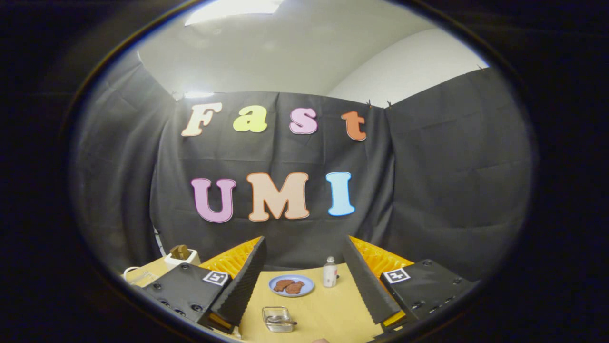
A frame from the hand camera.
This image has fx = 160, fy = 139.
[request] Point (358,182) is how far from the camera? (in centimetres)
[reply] Roughly 102.0 cm
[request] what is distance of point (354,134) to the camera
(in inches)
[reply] Roughly 43.5 in
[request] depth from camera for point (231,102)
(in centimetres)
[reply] Roughly 98.8 cm
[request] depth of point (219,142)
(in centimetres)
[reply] Roughly 90.9 cm
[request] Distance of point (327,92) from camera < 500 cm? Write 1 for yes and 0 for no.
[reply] 1
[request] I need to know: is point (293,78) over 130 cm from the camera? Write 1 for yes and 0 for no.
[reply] 1
